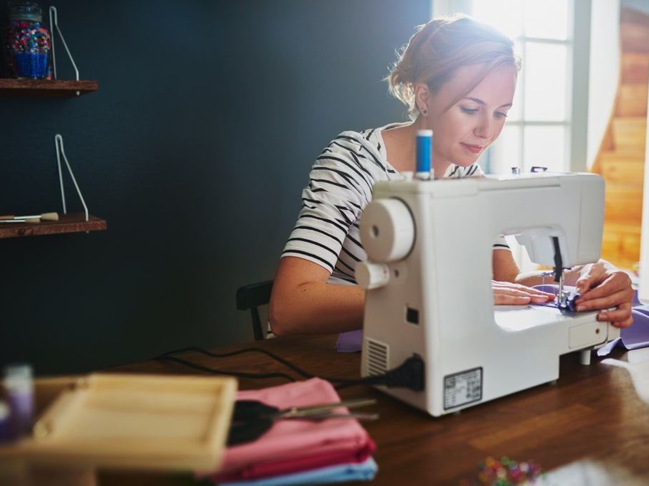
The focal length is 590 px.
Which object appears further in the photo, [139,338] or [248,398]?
[139,338]

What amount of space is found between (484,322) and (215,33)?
1698 millimetres

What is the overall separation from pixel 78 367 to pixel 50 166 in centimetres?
71

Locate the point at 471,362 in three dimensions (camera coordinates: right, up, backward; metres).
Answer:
(0.23, -0.19, -0.93)

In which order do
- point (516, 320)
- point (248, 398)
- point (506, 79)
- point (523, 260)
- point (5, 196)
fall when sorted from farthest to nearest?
point (523, 260), point (5, 196), point (506, 79), point (516, 320), point (248, 398)

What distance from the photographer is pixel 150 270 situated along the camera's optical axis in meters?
2.21

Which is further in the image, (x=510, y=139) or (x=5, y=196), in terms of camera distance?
(x=510, y=139)

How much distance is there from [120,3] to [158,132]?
447 millimetres

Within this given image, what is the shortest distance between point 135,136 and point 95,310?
64cm

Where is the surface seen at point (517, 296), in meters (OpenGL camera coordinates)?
(0.38, -0.11, -1.16)

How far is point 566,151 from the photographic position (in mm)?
3122

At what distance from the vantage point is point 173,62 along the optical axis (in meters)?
2.15

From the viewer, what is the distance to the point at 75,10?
1963 millimetres

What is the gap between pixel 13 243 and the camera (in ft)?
6.42

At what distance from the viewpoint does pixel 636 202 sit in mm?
5211

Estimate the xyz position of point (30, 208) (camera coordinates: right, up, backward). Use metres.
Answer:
(-0.96, 0.11, -1.96)

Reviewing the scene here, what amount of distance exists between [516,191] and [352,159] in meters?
0.63

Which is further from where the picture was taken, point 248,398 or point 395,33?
point 395,33

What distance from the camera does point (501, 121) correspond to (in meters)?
1.48

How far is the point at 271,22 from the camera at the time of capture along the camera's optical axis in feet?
7.60

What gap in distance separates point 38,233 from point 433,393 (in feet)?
4.16

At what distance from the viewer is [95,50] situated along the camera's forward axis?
2.01 metres

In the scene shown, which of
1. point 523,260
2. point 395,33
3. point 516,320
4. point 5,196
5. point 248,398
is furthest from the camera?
point 523,260
